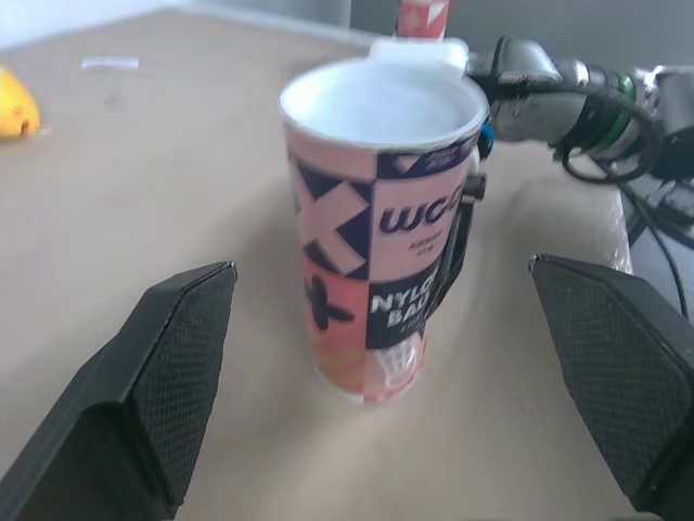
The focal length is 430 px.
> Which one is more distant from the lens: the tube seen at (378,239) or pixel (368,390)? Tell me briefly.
My answer is pixel (368,390).
